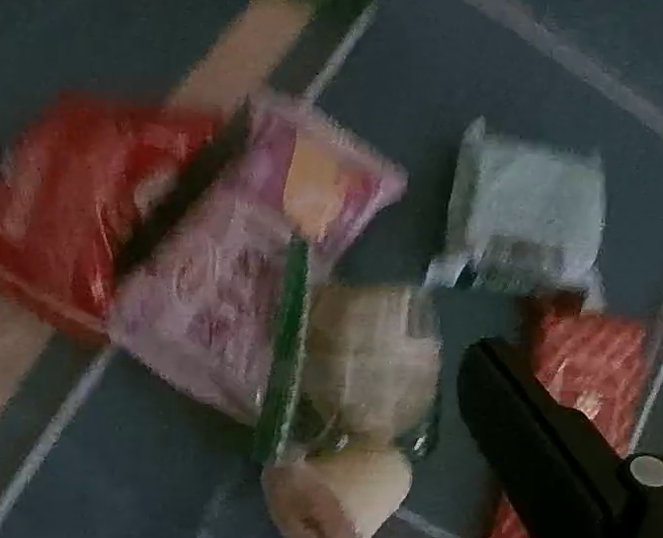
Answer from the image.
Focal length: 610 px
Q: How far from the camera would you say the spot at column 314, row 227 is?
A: ~18.8 centimeters
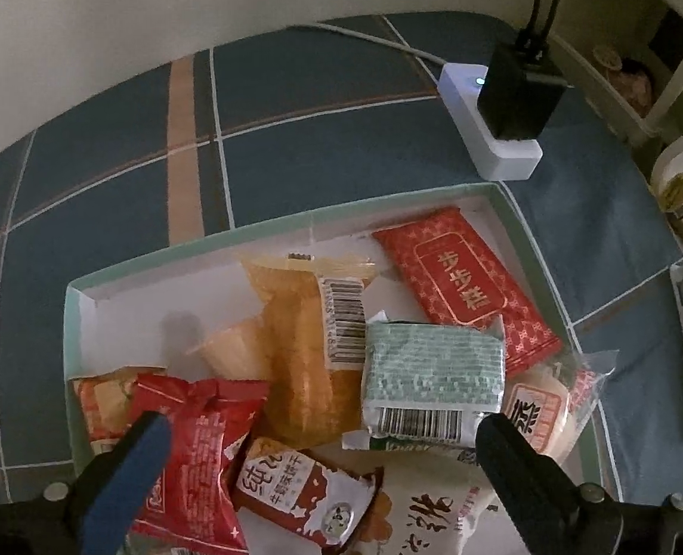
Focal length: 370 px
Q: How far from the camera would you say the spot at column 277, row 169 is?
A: ~26.5 centimeters
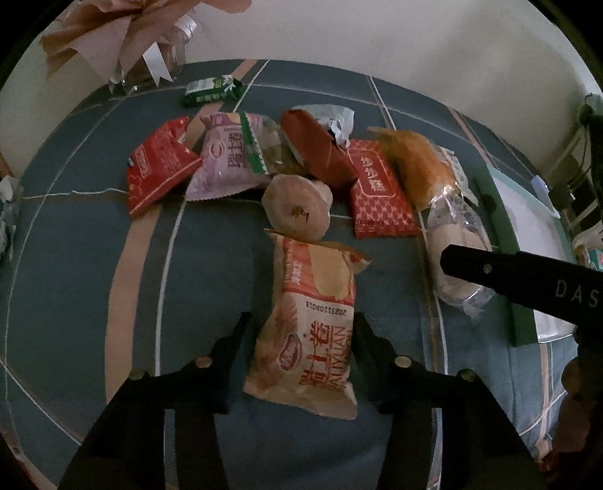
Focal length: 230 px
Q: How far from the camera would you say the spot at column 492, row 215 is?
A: ~20.5 centimeters
